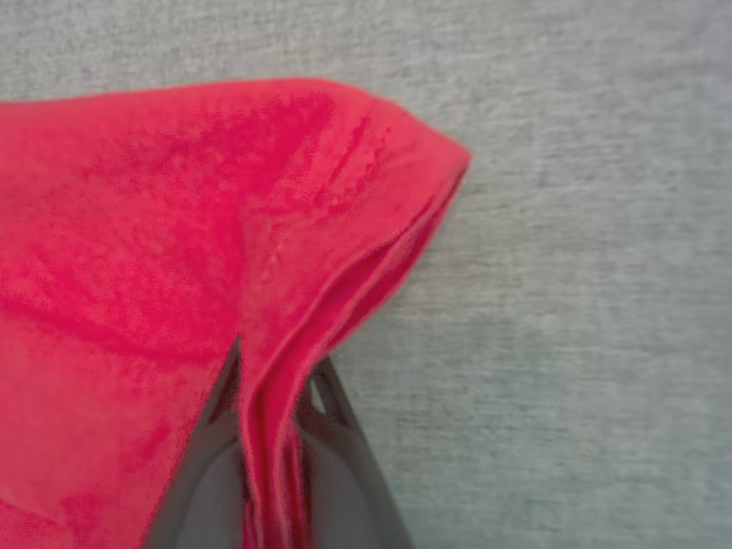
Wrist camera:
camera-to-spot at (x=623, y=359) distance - 10.3 cm
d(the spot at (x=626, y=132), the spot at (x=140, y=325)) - 10.4 cm
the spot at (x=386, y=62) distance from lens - 10.8 cm
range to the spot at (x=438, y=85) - 10.7 cm
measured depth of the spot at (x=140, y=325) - 10.9 cm
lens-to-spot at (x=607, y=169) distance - 10.4 cm
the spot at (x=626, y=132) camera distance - 10.4 cm
